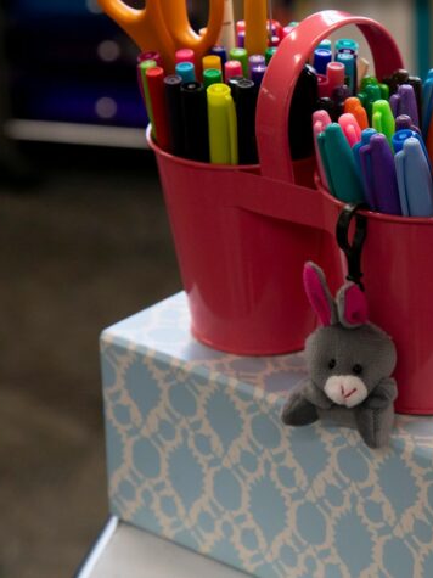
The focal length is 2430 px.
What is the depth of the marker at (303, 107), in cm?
136.1
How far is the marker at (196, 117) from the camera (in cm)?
136.5
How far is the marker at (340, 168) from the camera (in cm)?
130.3
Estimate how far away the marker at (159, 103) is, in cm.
137.2
